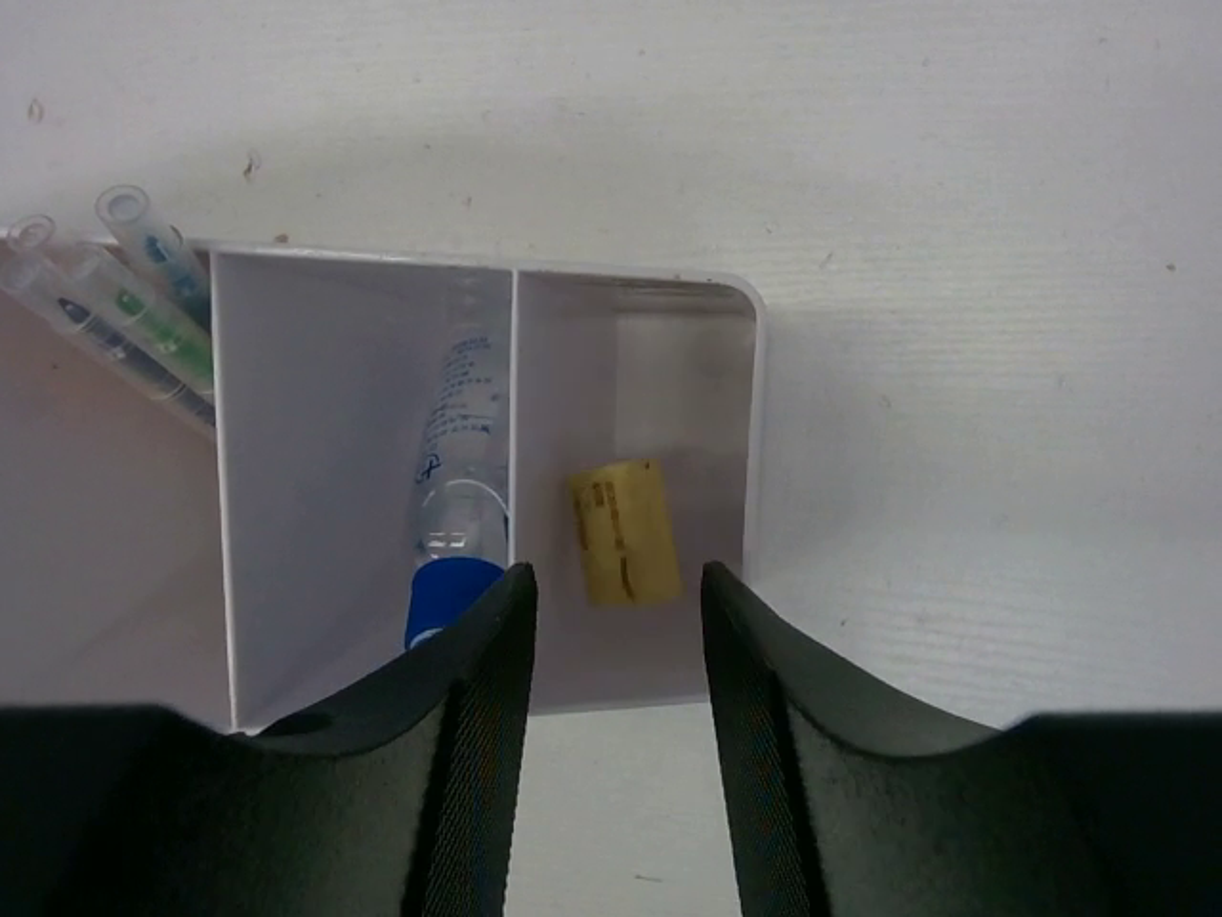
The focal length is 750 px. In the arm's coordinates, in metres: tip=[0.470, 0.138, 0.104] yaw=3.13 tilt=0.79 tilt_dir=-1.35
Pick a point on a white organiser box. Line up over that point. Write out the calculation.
White organiser box: pixel (638, 363)
Going straight down, the gripper lands at: (643, 537)
Gap right in the picture ≈ -0.015 m
Gap up in the picture ≈ 0.041 m
Picture right, in the arm's axes = (cos(yaw), sin(yaw)) = (cos(3.13), sin(3.13)) = (-1.000, 0.012)
Picture up, in the arm's axes = (-sin(yaw), cos(yaw)) = (-0.012, -1.000)
Move = gap right · picture right + gap up · picture up = -0.015 · (-1.000, 0.012) + 0.041 · (-0.012, -1.000) = (0.015, -0.041) m
Target = tip + move = (0.470, 0.138) + (0.015, -0.041) = (0.485, 0.097) m
Distance to move = √(0.015² + (-0.041)²) = 0.044 m
Lined up before the move (within 0.02 m)? 0.044 ≥ 0.02, so no
